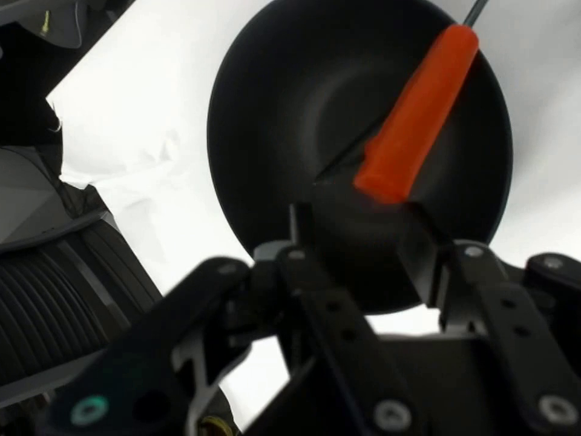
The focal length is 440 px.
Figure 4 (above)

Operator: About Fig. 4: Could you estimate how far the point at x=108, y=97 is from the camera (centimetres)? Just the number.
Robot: 40.5
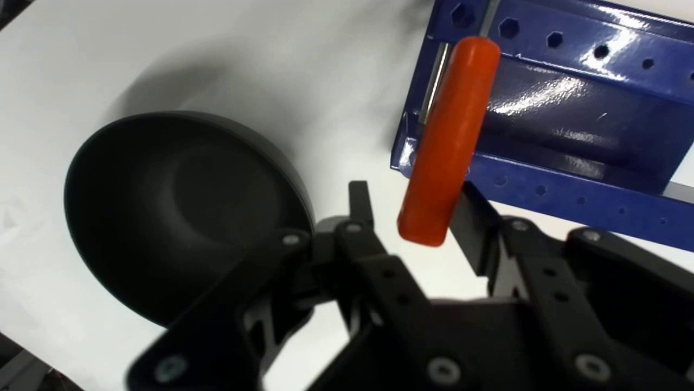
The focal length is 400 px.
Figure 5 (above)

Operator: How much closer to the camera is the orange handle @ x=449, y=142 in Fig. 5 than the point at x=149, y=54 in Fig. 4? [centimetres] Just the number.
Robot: 23.4
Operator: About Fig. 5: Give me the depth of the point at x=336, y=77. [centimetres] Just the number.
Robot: 32.0
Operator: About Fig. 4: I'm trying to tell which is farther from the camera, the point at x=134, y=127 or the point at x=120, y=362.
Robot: point at x=134, y=127
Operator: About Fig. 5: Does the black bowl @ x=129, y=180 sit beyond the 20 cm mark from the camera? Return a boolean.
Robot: True
